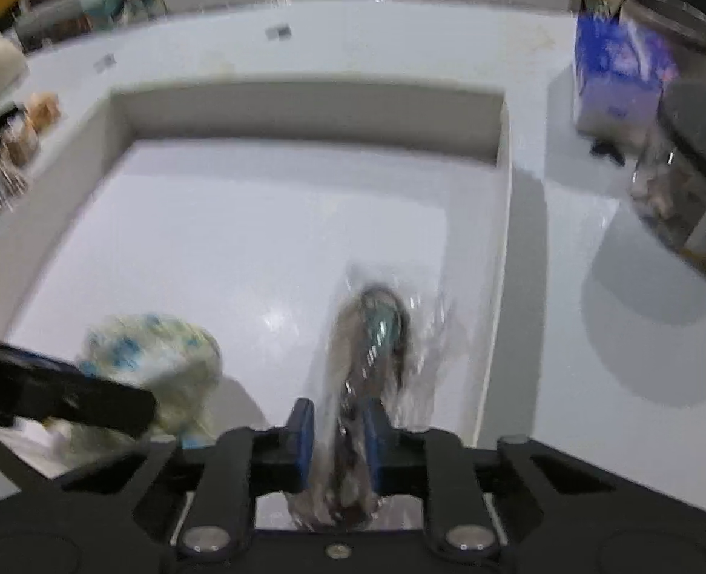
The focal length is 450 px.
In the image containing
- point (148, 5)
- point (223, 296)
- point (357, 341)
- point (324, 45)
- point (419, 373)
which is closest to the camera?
point (357, 341)

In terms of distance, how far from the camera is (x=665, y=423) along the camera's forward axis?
17.7 cm

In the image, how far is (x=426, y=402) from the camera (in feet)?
0.632

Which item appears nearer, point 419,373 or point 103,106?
point 419,373

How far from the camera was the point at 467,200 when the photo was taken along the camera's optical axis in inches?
10.41

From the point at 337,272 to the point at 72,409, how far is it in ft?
0.522

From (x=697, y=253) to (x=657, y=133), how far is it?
0.249 ft

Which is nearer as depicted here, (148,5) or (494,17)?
(494,17)

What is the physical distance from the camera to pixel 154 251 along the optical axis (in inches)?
10.92

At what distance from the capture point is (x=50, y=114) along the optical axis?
0.412 m

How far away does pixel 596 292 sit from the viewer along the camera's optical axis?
0.222 m

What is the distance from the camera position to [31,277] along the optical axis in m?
0.280

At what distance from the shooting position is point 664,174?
0.212 m

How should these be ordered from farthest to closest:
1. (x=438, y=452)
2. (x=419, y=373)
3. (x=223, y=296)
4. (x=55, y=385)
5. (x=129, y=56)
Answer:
(x=129, y=56) > (x=223, y=296) > (x=419, y=373) > (x=55, y=385) > (x=438, y=452)

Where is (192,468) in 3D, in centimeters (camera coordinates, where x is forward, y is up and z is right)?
(7.8, -3.5, -3.1)

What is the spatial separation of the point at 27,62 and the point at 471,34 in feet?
2.580

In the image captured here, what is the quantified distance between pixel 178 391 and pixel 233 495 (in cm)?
12.3

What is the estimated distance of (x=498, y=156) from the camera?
0.267m

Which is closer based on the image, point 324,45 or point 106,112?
point 106,112

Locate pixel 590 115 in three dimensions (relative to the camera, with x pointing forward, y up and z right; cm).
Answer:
(27.6, 12.4, 17.1)

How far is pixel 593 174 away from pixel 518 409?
176mm

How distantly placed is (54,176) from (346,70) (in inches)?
10.37

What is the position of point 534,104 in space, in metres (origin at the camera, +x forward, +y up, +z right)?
(0.315, 0.145, 0.144)
